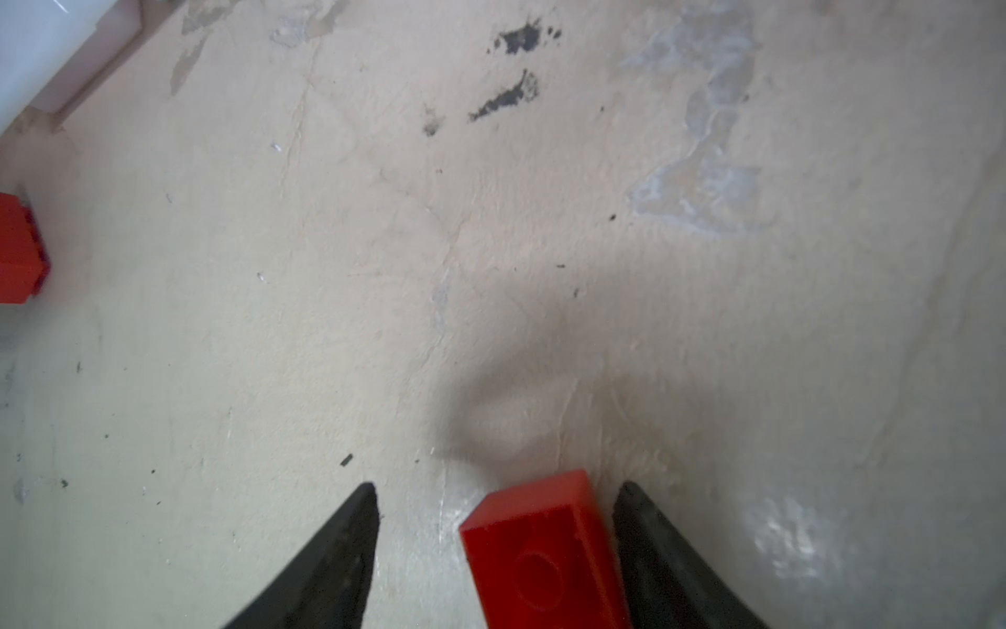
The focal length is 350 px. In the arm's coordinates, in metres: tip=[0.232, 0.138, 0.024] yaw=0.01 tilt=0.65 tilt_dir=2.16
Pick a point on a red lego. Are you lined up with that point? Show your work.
Red lego: at (532, 533)
Where the gripper would land if lowered vertically: (493, 512)
Offset right in the image ≈ 0.012 m
Offset up in the image ≈ -0.001 m
Image right, in the arm's axes = (cos(yaw), sin(yaw)) = (cos(0.01), sin(0.01)) = (1.000, 0.010)
Image up, in the arm's axes = (-sin(yaw), cos(yaw)) = (-0.010, 1.000)
Move = offset right × image right + offset up × image up = 0.012 × (1.000, 0.010) + (-0.001) × (-0.010, 1.000) = (0.012, -0.001) m
Goal = tip + move = (0.232, 0.138) + (0.012, -0.001) = (0.244, 0.137) m
Length of the move = √(0.012² + (-0.001)²) = 0.012 m
Lined up (within 0.02 m)? 0.012 < 0.02, so yes
